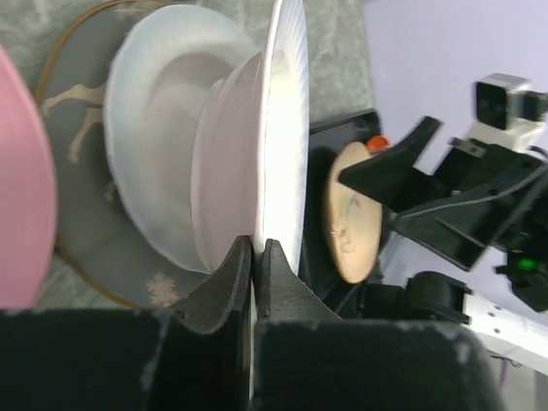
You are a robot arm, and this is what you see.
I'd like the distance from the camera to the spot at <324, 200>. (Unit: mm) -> 485 mm
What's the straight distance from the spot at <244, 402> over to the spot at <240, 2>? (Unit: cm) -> 37.5 cm
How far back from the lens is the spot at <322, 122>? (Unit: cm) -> 46.7 cm
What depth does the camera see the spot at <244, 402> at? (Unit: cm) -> 7.6 cm
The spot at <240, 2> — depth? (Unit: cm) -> 36.5 cm
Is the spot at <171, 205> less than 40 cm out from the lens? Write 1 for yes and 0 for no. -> 1
